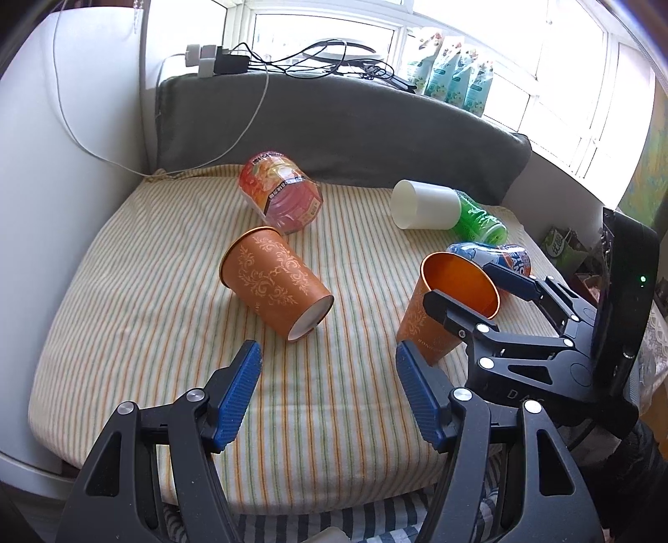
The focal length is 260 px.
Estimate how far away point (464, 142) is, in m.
0.436
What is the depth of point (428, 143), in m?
0.440
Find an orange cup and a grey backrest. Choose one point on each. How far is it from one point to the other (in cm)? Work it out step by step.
Orange cup: at (261, 268), depth ≈ 19.4 cm
Grey backrest: at (349, 130), depth ≈ 41.7 cm
Difference in the image plane ≈ 27.7 cm
Depth difference = 41.7 − 19.4 = 22.3 cm
Straight-line distance = √(difference in the image plane² + depth difference²) = √(27.7² + 22.3²) = 35.6 cm
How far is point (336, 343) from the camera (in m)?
0.223
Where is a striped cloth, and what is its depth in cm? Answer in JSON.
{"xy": [147, 321], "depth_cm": 20.2}
